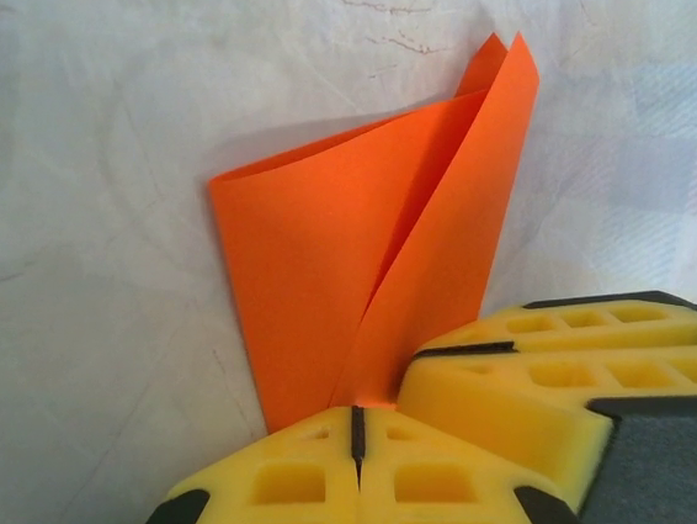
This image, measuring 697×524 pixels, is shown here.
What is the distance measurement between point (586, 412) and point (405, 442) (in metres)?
0.027

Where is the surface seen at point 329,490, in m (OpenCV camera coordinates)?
(-0.002, 0.029, 0.063)

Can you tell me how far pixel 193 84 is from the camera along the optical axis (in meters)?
0.061

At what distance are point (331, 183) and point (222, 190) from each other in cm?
1.9

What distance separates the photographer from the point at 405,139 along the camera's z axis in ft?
0.285

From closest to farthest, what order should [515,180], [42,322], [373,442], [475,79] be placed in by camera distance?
[42,322] → [373,442] → [475,79] → [515,180]

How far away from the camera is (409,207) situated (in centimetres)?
9.1

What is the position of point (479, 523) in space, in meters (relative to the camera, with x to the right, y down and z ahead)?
(0.015, 0.030, 0.056)

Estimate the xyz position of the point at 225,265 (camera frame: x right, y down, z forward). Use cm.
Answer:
(-1.8, 0.1, 7.0)

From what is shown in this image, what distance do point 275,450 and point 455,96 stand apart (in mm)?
74

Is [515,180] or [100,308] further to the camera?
[515,180]

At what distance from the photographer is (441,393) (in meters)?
0.088

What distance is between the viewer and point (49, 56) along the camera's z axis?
0.050 m

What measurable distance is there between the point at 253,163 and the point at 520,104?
6.7cm

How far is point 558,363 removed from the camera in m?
0.087

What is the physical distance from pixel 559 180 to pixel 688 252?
200mm

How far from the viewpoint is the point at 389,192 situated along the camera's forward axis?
0.284ft

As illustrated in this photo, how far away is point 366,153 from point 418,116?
0.56 inches

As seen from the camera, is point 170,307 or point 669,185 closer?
point 170,307

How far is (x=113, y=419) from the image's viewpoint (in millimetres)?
63

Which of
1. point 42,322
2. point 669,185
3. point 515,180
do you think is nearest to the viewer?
point 42,322

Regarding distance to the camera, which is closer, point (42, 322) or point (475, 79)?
point (42, 322)

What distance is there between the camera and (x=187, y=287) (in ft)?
0.218
